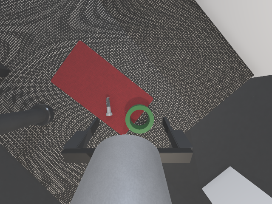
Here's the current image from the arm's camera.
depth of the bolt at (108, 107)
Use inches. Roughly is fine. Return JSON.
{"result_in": 15}
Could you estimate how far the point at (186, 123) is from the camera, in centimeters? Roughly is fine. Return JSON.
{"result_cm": 42}
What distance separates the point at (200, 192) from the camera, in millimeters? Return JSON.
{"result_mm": 1168}
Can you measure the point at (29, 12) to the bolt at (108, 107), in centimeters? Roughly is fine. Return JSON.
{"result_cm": 49}
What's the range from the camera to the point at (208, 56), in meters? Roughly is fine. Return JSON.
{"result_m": 0.40}
